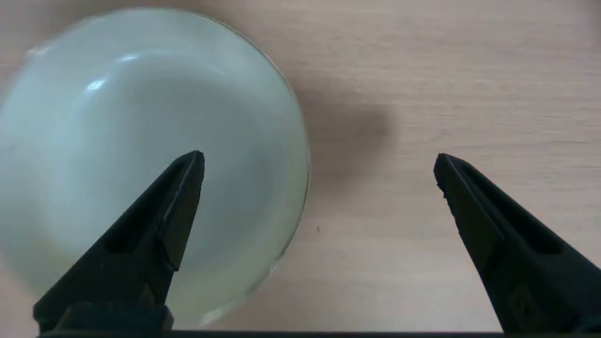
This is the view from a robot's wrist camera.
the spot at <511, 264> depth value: 3 inches.
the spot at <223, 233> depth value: 7 inches.
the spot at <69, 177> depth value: 7 inches.
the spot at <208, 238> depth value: 7 inches.
